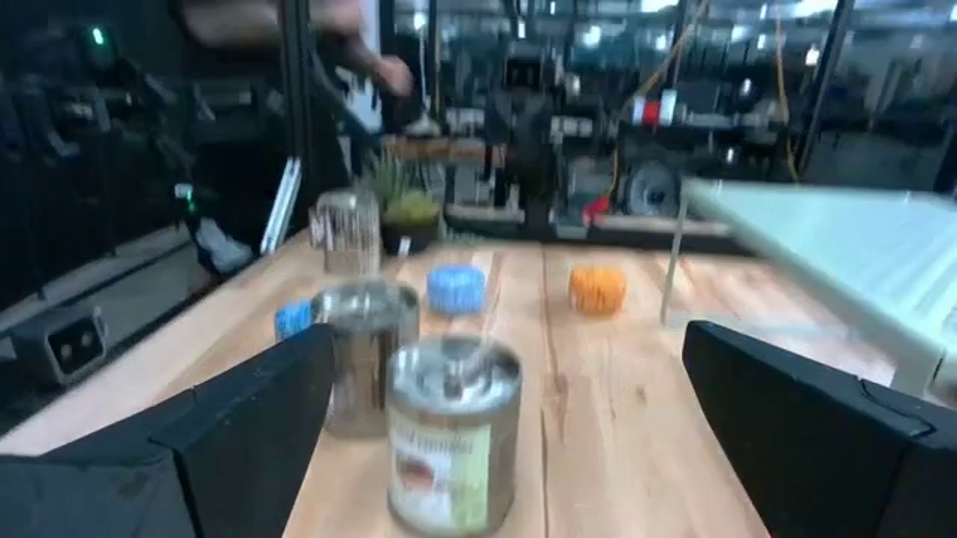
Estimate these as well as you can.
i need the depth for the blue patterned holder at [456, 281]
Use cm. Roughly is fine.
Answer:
51 centimeters
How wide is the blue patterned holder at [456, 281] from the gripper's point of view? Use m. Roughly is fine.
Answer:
0.06 meters
